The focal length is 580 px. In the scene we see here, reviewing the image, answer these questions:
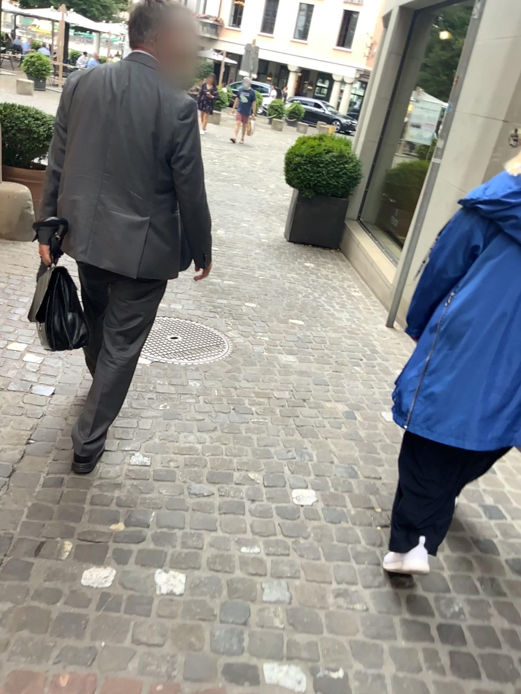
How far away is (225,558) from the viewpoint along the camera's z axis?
1.87 meters

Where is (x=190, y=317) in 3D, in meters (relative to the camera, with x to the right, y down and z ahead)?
(-0.47, -0.15, 3.91)

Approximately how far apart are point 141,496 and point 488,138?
2938 mm

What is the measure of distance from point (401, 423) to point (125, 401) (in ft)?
4.59

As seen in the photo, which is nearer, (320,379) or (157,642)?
(157,642)

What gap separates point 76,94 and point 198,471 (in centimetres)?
143

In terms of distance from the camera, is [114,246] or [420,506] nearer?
[420,506]

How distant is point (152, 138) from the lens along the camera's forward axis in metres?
1.87

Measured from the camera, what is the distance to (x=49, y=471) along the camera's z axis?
214 centimetres

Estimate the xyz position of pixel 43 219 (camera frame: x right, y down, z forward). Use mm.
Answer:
(-760, -422, 2025)

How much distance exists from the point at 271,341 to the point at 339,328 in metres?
0.68

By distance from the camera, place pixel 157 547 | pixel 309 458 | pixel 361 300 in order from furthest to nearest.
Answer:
pixel 361 300 > pixel 309 458 > pixel 157 547

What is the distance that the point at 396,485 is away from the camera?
1.88 metres

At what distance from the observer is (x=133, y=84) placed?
1853 millimetres

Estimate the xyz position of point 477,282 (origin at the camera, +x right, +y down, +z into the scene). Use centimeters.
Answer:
(61, -16, 162)

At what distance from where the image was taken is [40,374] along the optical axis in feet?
9.14

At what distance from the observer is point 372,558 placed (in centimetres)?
198

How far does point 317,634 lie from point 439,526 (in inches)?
19.8

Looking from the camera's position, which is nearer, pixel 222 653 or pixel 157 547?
pixel 222 653

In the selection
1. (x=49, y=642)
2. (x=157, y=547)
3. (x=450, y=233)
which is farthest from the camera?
(x=157, y=547)

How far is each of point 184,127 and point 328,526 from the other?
148 cm

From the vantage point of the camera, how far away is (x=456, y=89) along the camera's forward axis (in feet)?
12.9

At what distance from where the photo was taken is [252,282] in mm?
4898
